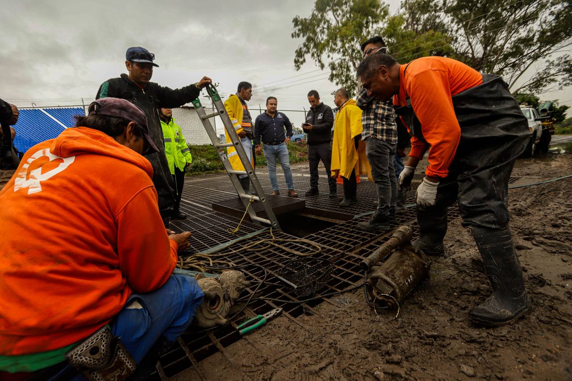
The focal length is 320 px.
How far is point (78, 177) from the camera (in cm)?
99.2
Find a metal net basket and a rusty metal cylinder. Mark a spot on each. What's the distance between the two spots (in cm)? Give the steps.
Metal net basket: pixel (306, 274), depth ≈ 170.5 cm
Rusty metal cylinder: pixel (398, 275), depth ≈ 146.9 cm
Offset across the image ≈ 41.2 cm
Depth offset = 170.5 - 146.9 = 23.6 cm
Total distance = √(offset across the image² + depth offset²) = √(41.2² + 23.6²) = 47.5 cm
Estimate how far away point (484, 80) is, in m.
1.47
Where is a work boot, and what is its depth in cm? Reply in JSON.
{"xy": [500, 278], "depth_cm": 135.3}
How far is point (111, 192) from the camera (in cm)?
102.3
